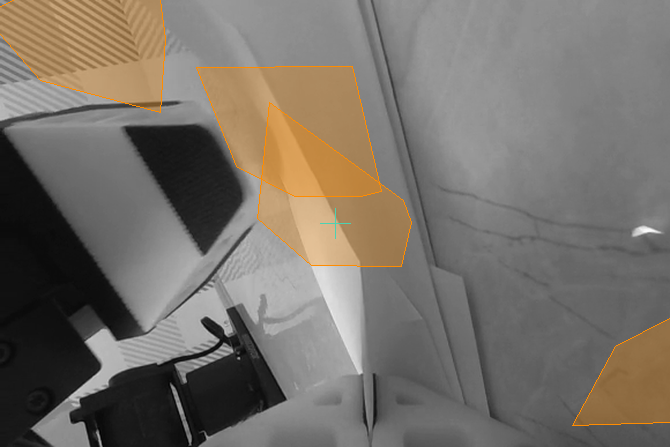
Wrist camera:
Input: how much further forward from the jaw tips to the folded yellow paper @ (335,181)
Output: ~6 mm
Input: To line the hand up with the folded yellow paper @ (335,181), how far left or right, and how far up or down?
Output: left: 6 mm, up: 45 mm
